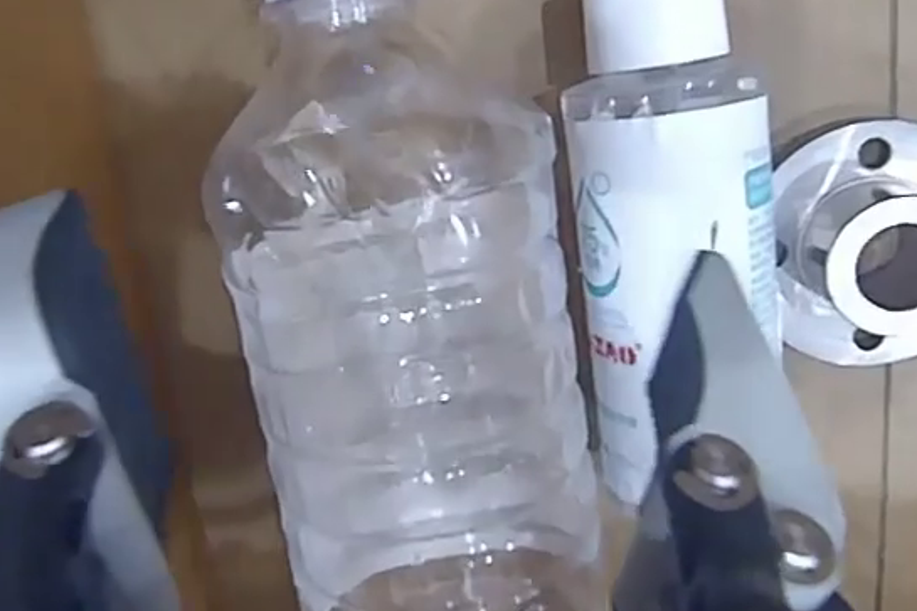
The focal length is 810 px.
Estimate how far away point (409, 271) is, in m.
0.133
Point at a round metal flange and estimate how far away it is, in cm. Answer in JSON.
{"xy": [890, 221], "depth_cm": 15.7}
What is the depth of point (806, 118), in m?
0.178
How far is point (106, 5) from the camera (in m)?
0.189
